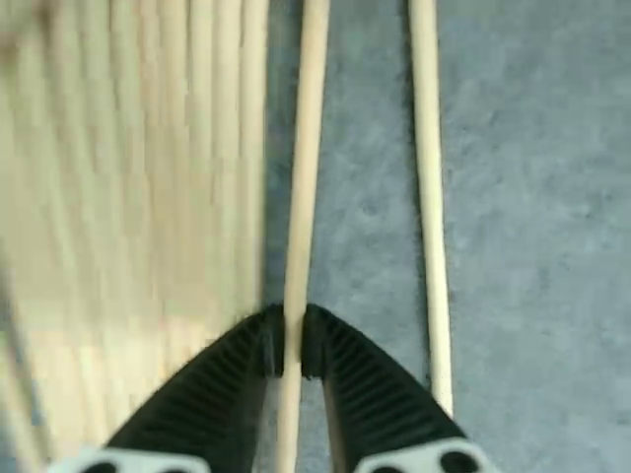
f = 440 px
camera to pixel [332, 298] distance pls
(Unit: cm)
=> Approximately 14.3 centimetres
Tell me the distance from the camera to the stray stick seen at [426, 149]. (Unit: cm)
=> Approximately 13.1 centimetres
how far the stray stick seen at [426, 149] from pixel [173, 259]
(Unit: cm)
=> Approximately 8.0 centimetres
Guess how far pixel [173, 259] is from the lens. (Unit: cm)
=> Approximately 12.7 centimetres
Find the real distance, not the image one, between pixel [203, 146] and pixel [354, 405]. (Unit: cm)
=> Approximately 7.6 centimetres
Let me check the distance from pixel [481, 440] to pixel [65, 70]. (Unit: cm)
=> Approximately 17.4 centimetres
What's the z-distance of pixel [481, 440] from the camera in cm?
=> Approximately 16.0 centimetres
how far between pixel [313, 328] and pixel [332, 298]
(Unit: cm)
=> Approximately 2.5 centimetres
